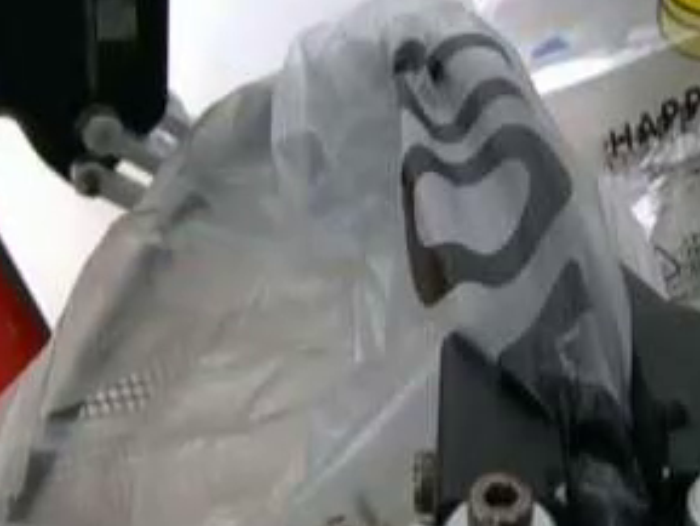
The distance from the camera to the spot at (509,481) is 0.09 m.
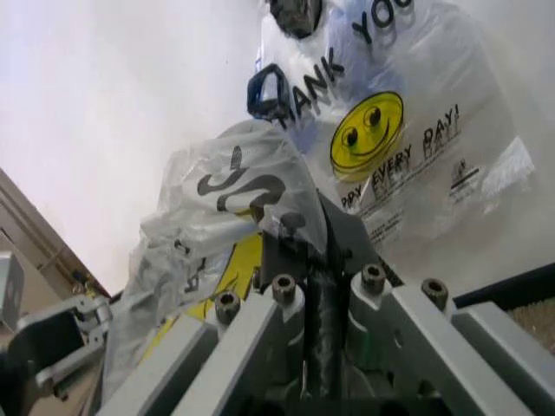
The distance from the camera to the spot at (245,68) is 0.45 m.
